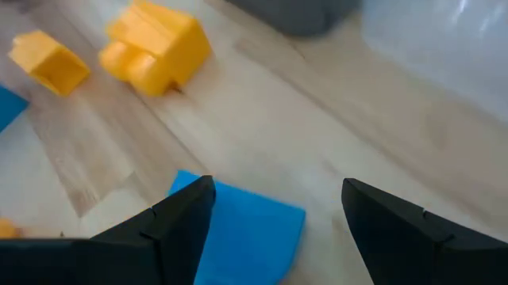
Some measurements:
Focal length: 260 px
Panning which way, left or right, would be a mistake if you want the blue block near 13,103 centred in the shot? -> right
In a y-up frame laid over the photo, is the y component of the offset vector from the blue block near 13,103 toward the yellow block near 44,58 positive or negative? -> positive
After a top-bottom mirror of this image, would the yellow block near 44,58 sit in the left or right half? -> left
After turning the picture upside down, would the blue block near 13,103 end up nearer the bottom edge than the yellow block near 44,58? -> no
